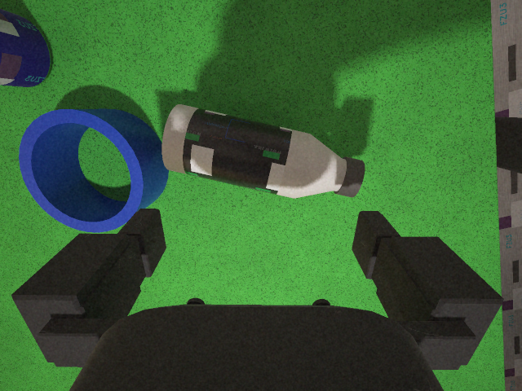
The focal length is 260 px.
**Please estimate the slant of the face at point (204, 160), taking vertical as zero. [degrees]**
76°

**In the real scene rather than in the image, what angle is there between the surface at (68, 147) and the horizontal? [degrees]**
90°

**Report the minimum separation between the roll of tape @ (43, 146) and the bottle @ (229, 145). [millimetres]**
14 millimetres

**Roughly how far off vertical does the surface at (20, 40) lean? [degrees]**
0°

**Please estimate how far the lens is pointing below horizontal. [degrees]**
71°

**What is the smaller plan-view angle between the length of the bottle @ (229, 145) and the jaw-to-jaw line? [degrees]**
12°

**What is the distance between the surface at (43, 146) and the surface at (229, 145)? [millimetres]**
146 millimetres

